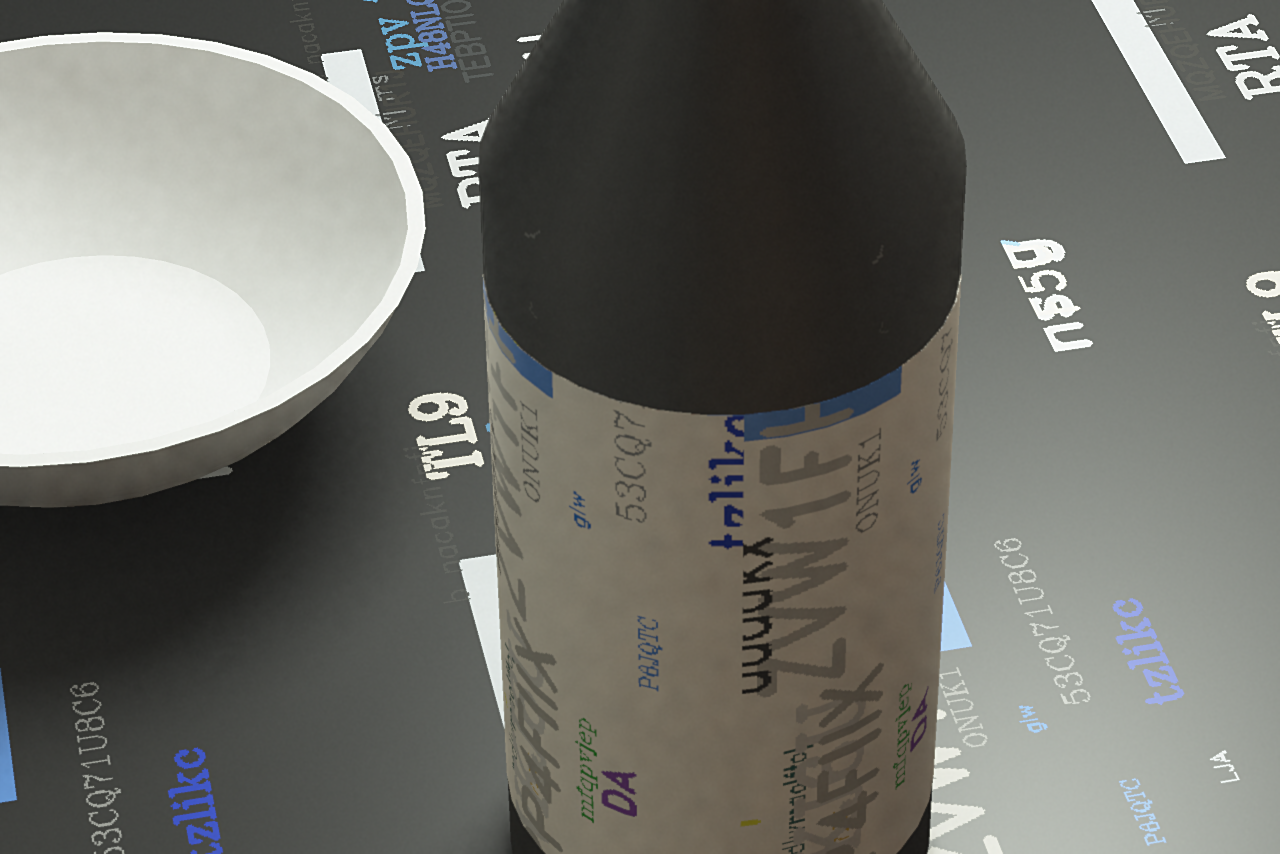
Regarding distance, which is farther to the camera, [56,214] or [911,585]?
[56,214]

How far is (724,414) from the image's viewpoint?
0.480 meters

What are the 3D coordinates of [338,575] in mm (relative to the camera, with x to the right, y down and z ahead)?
(-51, 25, 622)

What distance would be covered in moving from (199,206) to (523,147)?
8.46 inches

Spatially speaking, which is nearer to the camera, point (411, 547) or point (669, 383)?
point (669, 383)

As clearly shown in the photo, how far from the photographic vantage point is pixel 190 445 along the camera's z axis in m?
0.599

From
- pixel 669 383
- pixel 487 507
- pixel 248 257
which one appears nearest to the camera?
pixel 669 383

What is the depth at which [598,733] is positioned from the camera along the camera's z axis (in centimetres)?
52.4

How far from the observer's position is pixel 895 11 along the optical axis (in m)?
0.752

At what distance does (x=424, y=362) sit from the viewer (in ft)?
2.185

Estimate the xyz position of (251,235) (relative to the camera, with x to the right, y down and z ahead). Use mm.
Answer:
(-71, -35, 679)

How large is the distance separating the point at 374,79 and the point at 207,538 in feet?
0.456

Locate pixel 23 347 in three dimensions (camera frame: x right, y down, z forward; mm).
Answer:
(-111, -14, 664)

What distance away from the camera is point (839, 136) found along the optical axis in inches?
18.44

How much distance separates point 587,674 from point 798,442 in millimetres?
54

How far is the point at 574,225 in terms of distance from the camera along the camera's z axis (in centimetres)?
47.3

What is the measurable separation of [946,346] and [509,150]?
0.065 metres

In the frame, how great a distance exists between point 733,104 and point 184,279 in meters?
0.236

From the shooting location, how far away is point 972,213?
2.292ft

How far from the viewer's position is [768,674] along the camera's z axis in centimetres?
51.1

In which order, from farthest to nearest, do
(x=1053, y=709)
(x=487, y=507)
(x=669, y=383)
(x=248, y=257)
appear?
(x=248, y=257) > (x=487, y=507) > (x=1053, y=709) > (x=669, y=383)

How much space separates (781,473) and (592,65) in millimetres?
60

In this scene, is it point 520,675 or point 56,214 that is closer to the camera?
point 520,675
